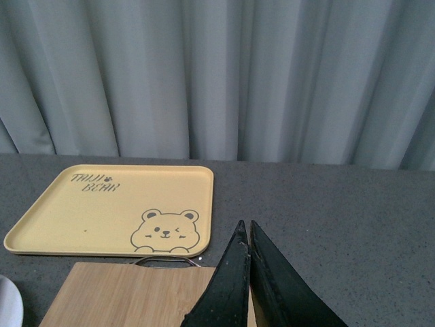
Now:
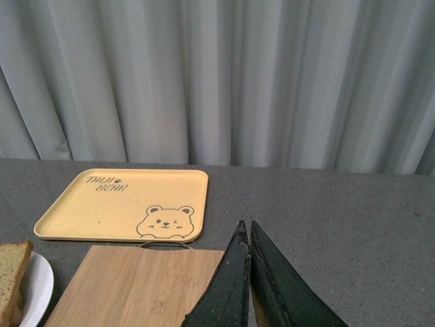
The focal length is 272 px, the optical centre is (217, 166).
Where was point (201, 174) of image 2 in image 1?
[205, 170]
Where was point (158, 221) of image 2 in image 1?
[157, 229]
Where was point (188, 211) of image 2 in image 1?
[192, 216]
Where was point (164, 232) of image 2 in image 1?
[164, 244]
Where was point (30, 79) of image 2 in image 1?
out of view
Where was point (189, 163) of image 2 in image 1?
[191, 157]
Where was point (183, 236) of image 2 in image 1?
[187, 249]
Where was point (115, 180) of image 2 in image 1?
[105, 179]
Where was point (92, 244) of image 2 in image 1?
[76, 261]
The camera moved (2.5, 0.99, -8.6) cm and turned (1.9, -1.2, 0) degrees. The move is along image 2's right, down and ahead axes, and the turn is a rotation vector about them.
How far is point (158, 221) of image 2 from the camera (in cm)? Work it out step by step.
In image 1: (157, 229)
Lens distortion: small
With the camera's turn undone = (157, 229) rotated by (-1.9, 1.2, 0) degrees = (162, 238)
Shift in y = 238 − 221 = 17 px
Pixels from centre = 238 − 166 = 72 px
Depth = (focal length × move down − pixels from centre × move ahead) / shift = (272 × 0.99 − 72 × (-8.6)) / 17 = (269.28 − (-619.2)) / 17 = 888.48 / 17 = 52.3 cm
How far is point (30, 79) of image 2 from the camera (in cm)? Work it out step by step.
In image 1: out of view, so can't triangulate
Depth ≈ 60.0 cm
